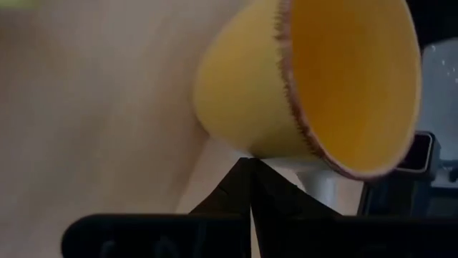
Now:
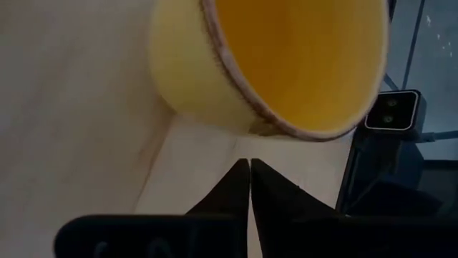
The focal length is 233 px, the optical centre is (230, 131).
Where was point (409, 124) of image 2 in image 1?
[424, 166]
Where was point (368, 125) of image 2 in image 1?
hidden
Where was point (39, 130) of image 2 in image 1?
[77, 178]
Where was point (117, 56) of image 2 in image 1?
[151, 105]
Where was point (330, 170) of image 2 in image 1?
[344, 208]
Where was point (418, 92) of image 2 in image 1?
[433, 135]
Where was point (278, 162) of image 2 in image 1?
hidden
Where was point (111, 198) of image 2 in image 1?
hidden
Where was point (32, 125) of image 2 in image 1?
[71, 174]
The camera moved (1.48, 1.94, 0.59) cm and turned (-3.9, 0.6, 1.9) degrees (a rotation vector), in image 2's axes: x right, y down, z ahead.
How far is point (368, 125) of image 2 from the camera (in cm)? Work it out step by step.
In image 1: hidden, so can't triangulate
Estimated depth ~ 25.1 cm
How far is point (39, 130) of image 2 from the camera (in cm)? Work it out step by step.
In image 1: (77, 178)
Lens distortion: small
Corrected for the turn = (77, 178) rotated by (3.9, -0.6, -1.9) degrees = (77, 167)
Parallax in x = 77 - 39 = 38 px
Pixels from centre = 77 - 230 = -153 px
Depth = (focal length * move right - pixels from centre * move ahead) / parallax = (233 * 1.48 - (-153) * 0.59) / 38 = (344.84 - (-90.27)) / 38 = 435.11 / 38 = 11.5 cm
